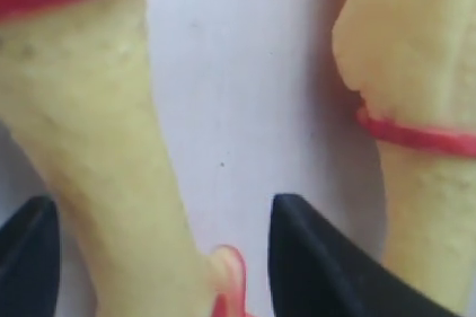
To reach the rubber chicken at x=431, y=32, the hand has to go right.
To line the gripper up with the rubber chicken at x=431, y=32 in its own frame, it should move 7.1 cm right and 3.4 cm up.
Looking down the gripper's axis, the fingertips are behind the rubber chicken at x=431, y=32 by 4.1 cm.
